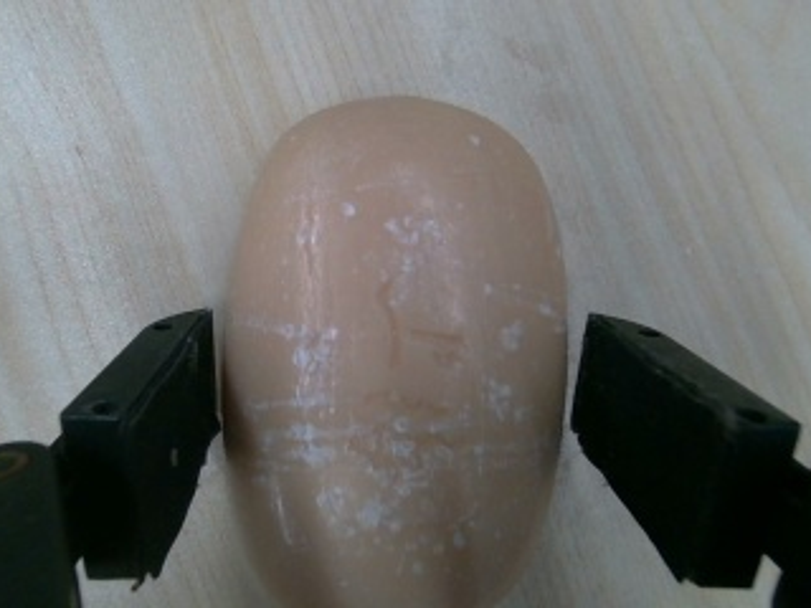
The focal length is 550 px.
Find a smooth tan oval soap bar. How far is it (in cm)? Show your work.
Location: (396, 328)
Edges: (226, 353), (563, 353)
Size in the image = 563 - 226 = 337 px
Real size ≈ 4.7 cm
Depth = focal length · real size / size in the image = 550 · 4.7 / 337 = 7.7 cm
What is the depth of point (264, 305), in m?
0.07
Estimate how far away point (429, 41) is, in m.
0.11
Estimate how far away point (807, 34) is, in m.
0.11
